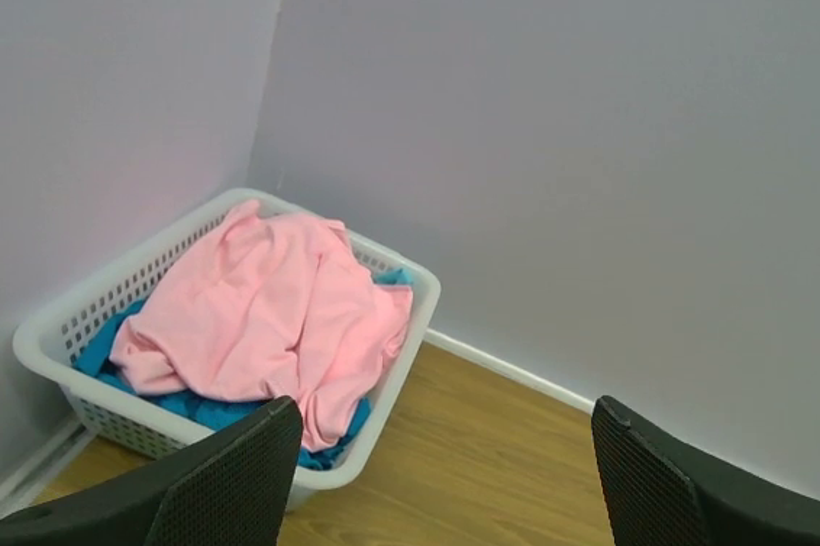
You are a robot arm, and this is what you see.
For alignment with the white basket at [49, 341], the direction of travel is left.
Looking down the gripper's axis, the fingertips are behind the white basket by 182 millimetres.
